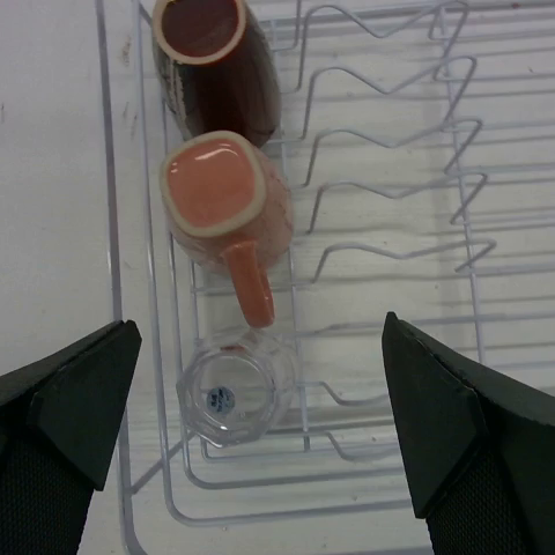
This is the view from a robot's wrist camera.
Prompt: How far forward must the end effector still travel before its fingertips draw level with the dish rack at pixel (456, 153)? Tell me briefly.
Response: 7.2 inches from the fingertips.

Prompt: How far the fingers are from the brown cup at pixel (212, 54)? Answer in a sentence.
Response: That's about 5.2 inches.

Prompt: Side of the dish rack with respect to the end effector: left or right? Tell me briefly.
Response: Right.

